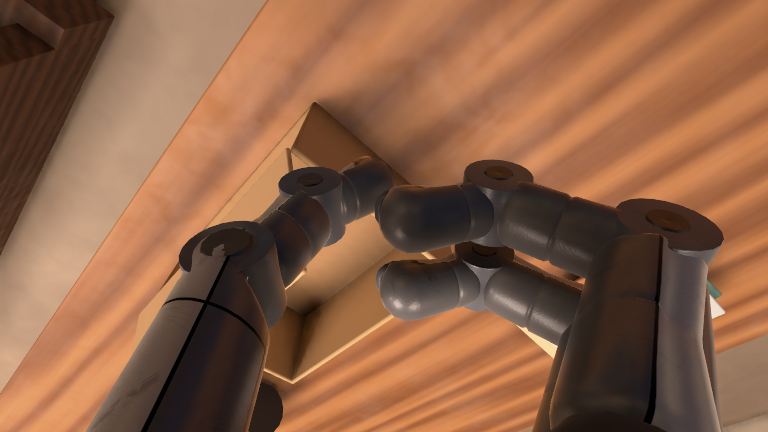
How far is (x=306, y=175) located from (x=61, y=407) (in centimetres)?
59.5

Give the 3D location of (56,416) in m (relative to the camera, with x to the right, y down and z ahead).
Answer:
(-0.431, 0.264, 0.492)

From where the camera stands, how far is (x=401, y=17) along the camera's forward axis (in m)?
0.217

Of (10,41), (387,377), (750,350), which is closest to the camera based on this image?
(387,377)

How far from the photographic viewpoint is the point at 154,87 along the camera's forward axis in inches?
39.92

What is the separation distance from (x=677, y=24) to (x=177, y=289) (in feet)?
0.937

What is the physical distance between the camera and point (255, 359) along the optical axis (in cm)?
6.7

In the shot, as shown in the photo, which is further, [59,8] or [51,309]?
[51,309]

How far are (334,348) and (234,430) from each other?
9.78 inches

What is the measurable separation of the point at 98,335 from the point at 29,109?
735mm

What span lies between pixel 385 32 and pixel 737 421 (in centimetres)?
295.5

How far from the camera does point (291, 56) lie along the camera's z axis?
22.9 cm

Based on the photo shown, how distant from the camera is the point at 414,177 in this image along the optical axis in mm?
279

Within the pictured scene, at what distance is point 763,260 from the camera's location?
12.80 inches

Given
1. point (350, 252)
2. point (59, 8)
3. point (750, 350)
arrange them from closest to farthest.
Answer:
point (350, 252) → point (59, 8) → point (750, 350)

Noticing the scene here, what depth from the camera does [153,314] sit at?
24.0 cm

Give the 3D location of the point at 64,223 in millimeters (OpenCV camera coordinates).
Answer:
(-1099, 26, 1287)

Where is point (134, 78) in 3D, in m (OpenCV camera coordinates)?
(-0.667, -0.368, 1.000)

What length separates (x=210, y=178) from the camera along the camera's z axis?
0.280 m

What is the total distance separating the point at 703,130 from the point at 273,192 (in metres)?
0.286

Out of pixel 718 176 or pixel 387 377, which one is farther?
pixel 387 377

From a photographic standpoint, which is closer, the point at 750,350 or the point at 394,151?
the point at 394,151

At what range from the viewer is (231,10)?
35.63 inches
